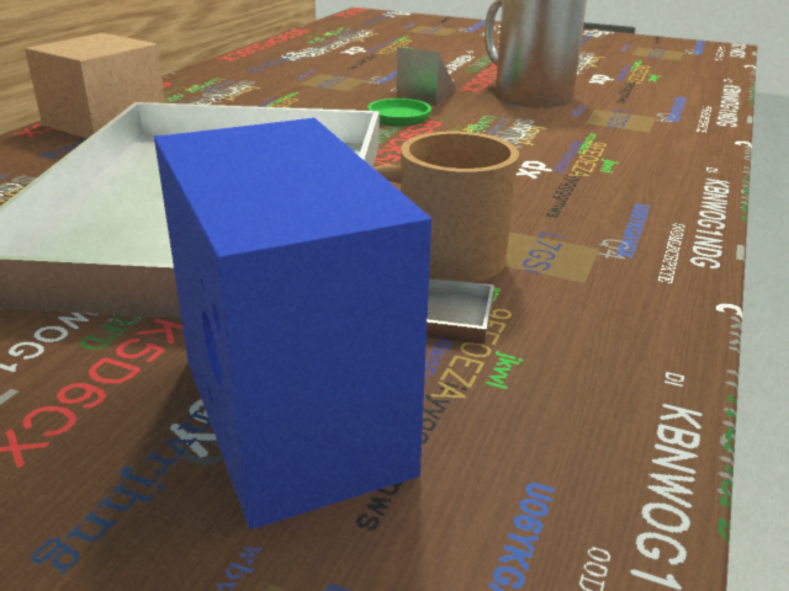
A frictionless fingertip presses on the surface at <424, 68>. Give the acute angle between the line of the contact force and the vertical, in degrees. 90
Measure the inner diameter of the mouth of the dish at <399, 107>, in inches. 2.2
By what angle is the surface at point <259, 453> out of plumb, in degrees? 0
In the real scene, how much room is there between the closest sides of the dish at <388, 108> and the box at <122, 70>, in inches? 7.6
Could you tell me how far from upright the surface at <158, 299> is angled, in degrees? 0
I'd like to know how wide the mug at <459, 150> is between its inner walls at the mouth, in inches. 2.4
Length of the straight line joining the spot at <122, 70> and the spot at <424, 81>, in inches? 11.4
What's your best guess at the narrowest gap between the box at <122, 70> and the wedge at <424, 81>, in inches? 9.1
